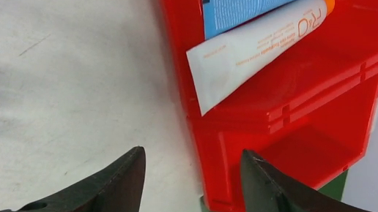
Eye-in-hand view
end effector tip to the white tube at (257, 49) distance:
10.4 centimetres
